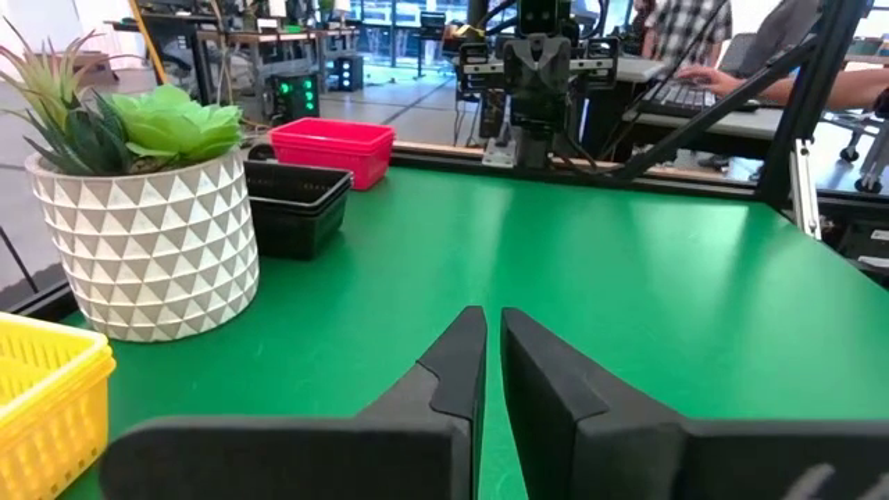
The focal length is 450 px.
The gripper's vertical error to the yellow basket at (60, 402), expressed in its own frame, is eight centimetres down.
Looking down the gripper's axis, the fingertips are behind the yellow basket at (60, 402) by seven centimetres.
Relative to the jaws, the side-to-side position of the yellow basket at (60, 402) is nineteen centimetres left.
The off-center distance of the black basket at (297, 209) from the gripper centerline is fifteen centimetres left.
Along where the gripper points, the separation between its tips and the black basket at (297, 209) is thirty centimetres.
